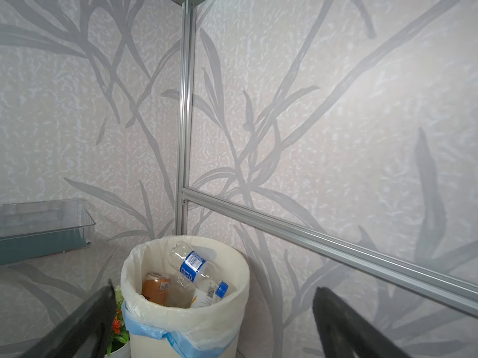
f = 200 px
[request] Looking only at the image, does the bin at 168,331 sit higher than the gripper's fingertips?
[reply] No
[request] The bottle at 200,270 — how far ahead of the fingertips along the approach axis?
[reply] 25.3 centimetres
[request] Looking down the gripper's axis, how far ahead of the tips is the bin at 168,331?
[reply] 12.6 centimetres
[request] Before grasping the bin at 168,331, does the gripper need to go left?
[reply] Yes
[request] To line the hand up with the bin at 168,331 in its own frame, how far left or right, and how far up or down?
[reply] Left 6.7 centimetres and down 26.0 centimetres
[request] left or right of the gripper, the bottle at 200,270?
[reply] Left
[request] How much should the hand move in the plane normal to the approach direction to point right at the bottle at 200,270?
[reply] Left 2.2 centimetres and down 28.0 centimetres
